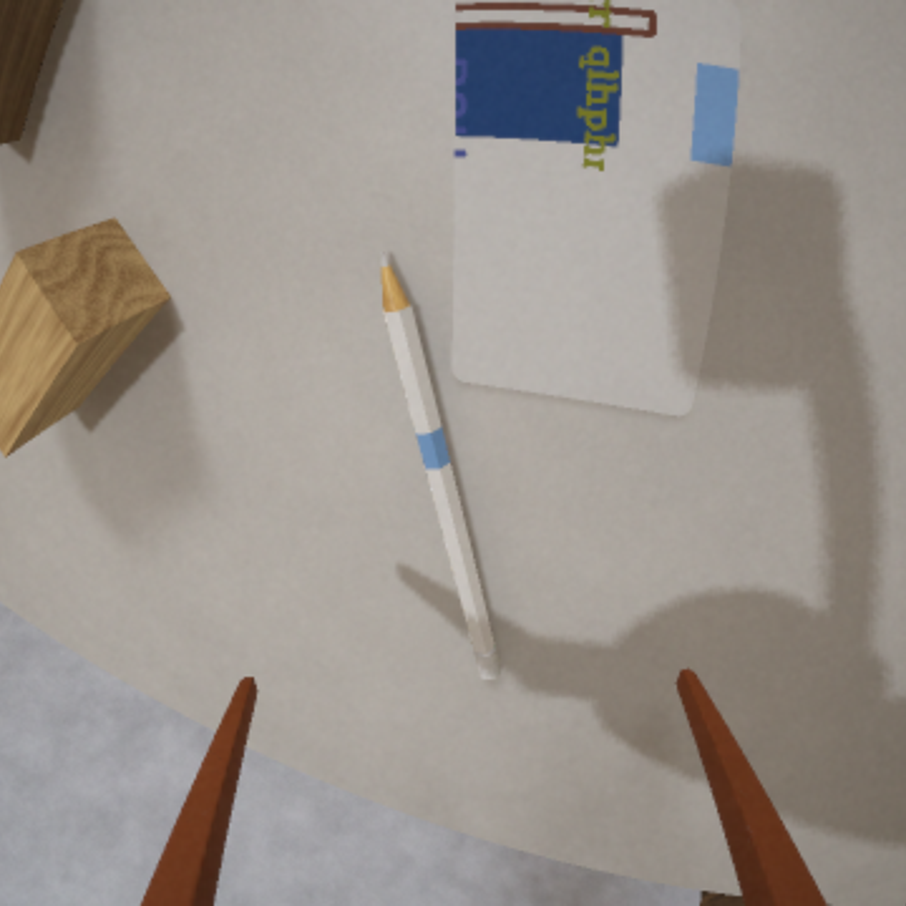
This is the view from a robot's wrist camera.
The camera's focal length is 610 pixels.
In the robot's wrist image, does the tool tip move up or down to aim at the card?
up
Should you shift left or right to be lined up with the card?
right
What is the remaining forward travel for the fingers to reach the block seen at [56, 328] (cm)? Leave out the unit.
4
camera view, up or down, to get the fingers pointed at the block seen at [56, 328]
up
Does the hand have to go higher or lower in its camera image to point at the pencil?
up
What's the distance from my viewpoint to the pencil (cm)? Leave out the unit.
14
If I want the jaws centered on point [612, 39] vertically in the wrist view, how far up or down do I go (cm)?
12 up
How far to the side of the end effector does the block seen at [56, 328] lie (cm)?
10 left
